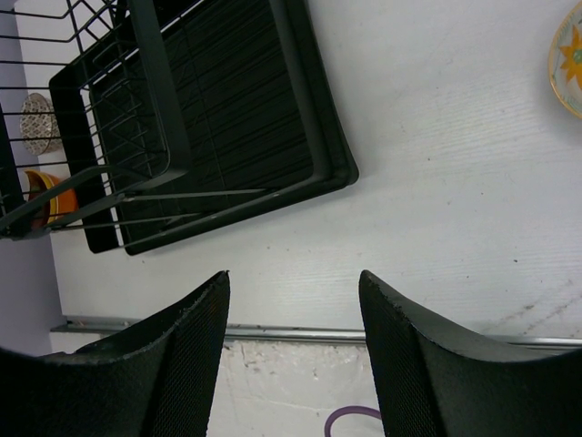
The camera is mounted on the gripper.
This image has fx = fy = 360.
Does reaching the dish rack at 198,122 mean moving the hand left or right?

Left.

Does reaching the flowered bowl at 565,63 mean moving the hand left or right?

Right.

How far is it, along the gripper's heading, from the fingertips to the dish rack, in centimetres? No need to be exact.

Approximately 37 cm.

